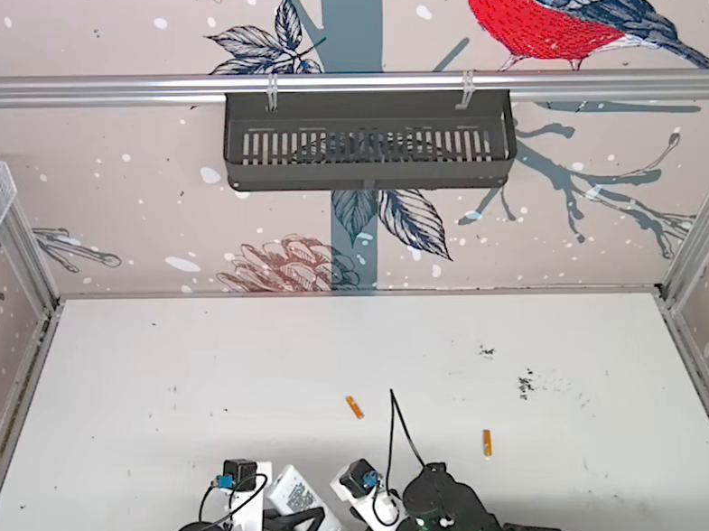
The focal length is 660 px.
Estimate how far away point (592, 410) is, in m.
1.075
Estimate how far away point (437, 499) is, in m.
0.635
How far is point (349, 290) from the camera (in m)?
1.295
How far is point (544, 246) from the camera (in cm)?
122.8
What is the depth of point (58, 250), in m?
1.232
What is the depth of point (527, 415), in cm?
107.6
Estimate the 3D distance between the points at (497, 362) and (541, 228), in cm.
26.7
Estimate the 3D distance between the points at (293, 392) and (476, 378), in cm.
31.0
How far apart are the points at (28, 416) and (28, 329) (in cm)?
24.4
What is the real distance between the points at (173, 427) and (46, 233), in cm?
44.2
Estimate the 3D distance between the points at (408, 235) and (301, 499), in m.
0.611
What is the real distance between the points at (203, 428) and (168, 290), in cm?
35.1
